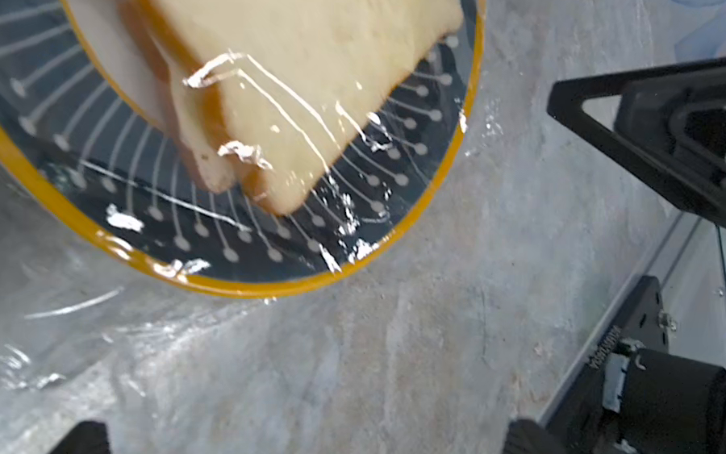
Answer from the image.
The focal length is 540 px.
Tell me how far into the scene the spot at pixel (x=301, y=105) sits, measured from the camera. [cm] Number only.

14.7

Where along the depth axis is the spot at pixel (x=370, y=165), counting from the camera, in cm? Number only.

18.8

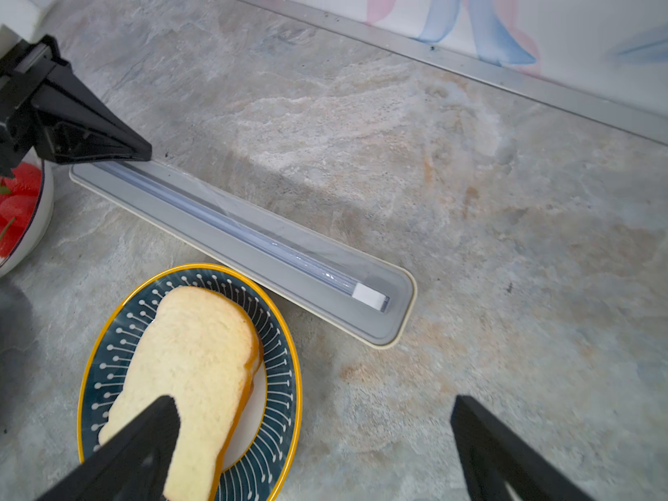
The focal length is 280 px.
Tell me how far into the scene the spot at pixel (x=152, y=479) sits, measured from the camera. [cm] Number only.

7.9

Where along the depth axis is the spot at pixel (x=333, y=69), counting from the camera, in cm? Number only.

33.3

